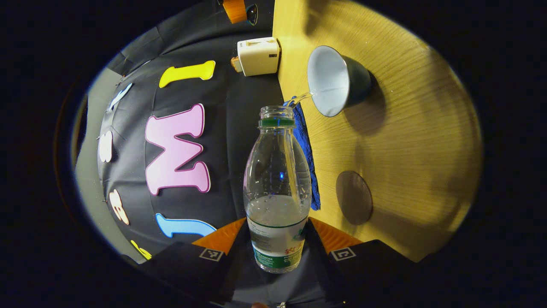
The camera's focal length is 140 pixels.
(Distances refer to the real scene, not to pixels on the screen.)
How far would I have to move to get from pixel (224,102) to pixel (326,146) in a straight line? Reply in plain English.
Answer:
A string stretched from pixel (224,102) to pixel (326,146) would measure 17.3 inches.
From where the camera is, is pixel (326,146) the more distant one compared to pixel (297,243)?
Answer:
yes
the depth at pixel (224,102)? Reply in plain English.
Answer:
Along the camera's viewing axis, pixel (224,102) is 18.7 inches out.
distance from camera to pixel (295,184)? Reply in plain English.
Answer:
Pixel (295,184) has a depth from the camera of 3.7 inches.
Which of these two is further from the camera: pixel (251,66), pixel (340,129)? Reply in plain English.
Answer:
Of pixel (251,66) and pixel (340,129), the one with the larger depth is pixel (251,66).
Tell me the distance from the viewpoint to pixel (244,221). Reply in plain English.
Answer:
Pixel (244,221) is at a depth of 4.7 inches.
